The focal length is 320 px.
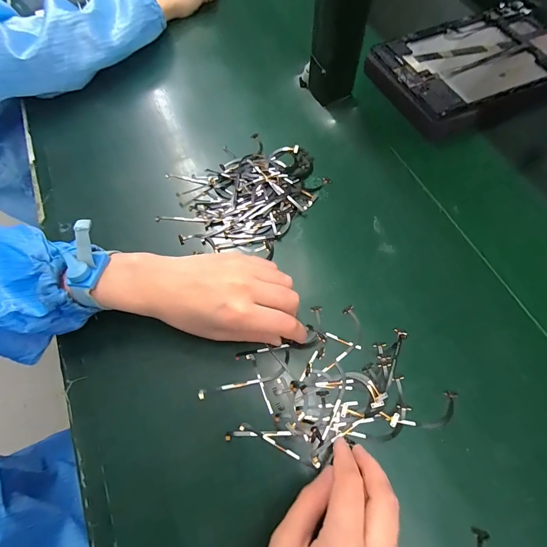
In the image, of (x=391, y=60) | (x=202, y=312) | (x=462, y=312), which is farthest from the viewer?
(x=391, y=60)

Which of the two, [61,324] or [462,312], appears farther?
[462,312]

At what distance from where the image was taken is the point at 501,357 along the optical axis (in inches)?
10.75

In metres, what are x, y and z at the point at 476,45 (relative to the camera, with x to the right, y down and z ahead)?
(0.263, -0.295, 0.413)

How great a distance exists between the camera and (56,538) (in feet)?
0.903

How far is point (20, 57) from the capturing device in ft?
1.160

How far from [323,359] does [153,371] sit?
14.6 centimetres

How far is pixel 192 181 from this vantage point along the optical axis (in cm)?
35.6

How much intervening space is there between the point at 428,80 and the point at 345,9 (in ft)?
0.460

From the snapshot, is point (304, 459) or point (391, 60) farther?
point (391, 60)

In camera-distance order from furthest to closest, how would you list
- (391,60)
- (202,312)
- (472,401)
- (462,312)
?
1. (391,60)
2. (462,312)
3. (472,401)
4. (202,312)

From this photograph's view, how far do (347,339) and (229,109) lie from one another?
1.118ft

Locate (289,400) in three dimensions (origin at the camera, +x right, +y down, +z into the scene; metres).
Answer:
(0.014, 0.105, 0.262)

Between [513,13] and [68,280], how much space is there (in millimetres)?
618

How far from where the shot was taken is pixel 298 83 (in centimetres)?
41.9

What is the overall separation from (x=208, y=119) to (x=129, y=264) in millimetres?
262

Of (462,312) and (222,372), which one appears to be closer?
(222,372)

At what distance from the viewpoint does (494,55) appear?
40.1 cm

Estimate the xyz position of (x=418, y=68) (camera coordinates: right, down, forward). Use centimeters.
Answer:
(17.9, -25.3, 39.4)

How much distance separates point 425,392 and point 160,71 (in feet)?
1.673

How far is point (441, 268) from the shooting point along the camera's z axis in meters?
0.321

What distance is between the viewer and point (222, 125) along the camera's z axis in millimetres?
422

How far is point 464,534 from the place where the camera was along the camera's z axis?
220mm
